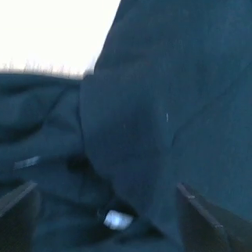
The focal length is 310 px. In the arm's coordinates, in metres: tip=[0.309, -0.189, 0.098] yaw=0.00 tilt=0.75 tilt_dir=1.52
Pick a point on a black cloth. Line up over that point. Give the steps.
Black cloth: pixel (194, 77)
Where the gripper would land: (105, 162)
Error right in the image ≈ 0.063 m
Error up in the image ≈ 0.057 m
Image right, in the arm's axes = (cos(yaw), sin(yaw)) = (cos(0.00), sin(0.00)) = (1.000, 0.000)
Image up, in the arm's axes = (-sin(yaw), cos(yaw)) = (0.000, 1.000)
Move = error right × image right + error up × image up = 0.063 × (1.000, 0.000) + 0.057 × (0.000, 1.000) = (0.063, 0.057) m
Goal = tip + move = (0.309, -0.189) + (0.063, 0.057) = (0.372, -0.132) m
Distance to move = √(0.063² + 0.057²) = 0.085 m
Already lined up (within 0.02 m)? 0.085 ≥ 0.02, so no
